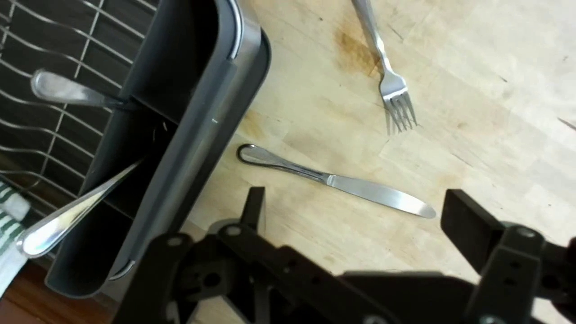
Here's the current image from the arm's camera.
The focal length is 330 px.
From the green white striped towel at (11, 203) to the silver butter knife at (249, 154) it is 25.5cm.
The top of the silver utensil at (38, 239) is 20.3cm above the counter.
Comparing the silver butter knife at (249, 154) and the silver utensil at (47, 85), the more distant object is the silver butter knife.
